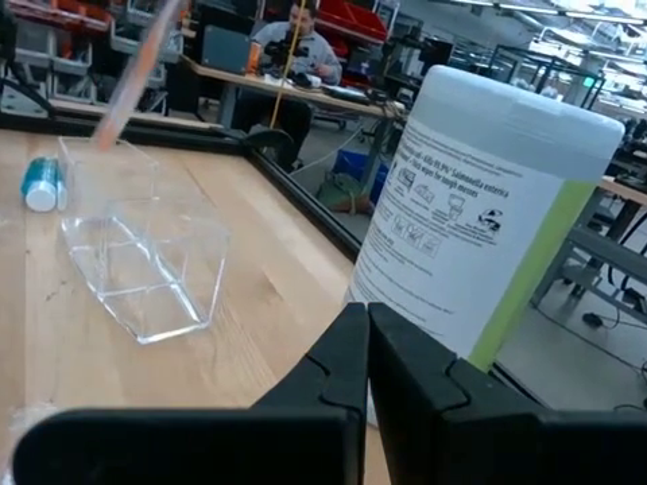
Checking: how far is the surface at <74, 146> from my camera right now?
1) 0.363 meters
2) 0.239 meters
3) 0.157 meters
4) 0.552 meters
4) 0.552 meters
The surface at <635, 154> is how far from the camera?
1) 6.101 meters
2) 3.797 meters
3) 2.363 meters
3) 2.363 meters
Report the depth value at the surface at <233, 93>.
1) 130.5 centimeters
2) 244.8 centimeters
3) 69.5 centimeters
2) 244.8 centimeters
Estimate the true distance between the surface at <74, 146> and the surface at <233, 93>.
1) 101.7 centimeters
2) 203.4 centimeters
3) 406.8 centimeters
2) 203.4 centimeters
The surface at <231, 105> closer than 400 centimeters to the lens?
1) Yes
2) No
1) Yes
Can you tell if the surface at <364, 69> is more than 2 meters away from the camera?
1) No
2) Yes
2) Yes
